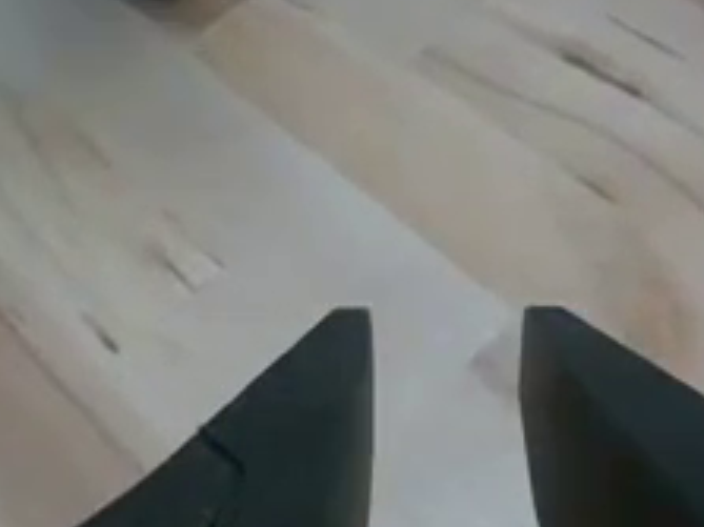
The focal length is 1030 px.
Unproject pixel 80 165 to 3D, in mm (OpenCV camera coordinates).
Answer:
(-84, -31, 316)

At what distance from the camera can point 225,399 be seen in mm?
269

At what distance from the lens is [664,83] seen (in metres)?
0.31

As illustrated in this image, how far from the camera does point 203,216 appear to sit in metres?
0.30

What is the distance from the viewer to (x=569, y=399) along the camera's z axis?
9.0cm

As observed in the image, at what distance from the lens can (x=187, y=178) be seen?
0.31m

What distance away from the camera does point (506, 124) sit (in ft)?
1.01

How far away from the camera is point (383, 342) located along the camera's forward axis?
27.3 centimetres

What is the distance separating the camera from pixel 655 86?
0.31 m

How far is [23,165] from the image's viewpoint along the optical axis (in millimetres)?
319

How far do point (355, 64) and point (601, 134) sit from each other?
8.1 centimetres

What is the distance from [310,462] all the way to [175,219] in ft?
0.77

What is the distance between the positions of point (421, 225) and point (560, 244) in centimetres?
3.9

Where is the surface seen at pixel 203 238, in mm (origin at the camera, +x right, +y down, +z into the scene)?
(-43, -8, 297)

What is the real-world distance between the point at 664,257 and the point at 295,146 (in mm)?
112

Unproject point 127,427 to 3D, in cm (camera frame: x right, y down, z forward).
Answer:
(-5.7, 4.1, 26.8)
